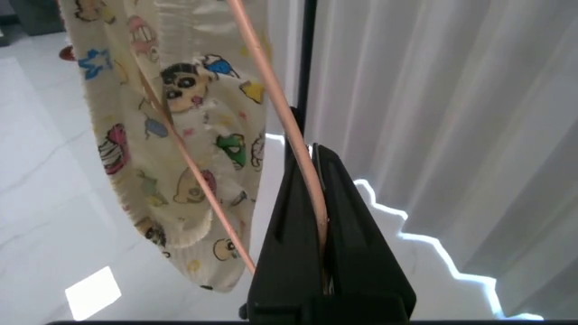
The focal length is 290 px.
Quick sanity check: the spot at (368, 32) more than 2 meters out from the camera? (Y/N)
N.
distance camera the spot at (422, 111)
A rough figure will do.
1.04 meters.
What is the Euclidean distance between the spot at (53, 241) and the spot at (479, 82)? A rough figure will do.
1.69 meters.
